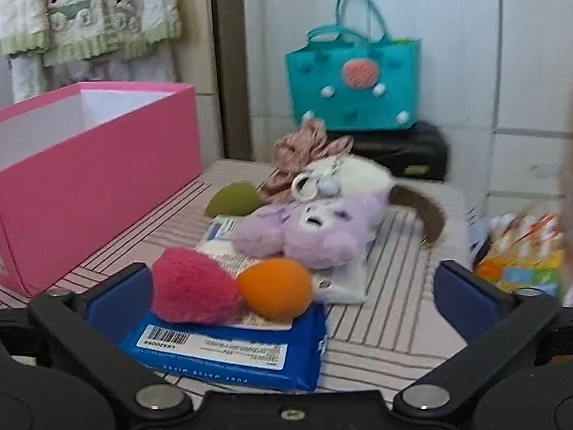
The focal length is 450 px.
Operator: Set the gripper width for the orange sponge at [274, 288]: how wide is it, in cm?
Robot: I'd say 4.4 cm.
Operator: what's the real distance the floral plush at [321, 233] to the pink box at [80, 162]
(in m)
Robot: My estimate is 0.211 m.
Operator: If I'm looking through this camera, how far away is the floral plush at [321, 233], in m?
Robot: I'd say 0.307 m.
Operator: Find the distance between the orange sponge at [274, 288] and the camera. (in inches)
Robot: I'd estimate 10.7 in.
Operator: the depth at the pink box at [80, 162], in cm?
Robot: I'd estimate 35.4 cm.
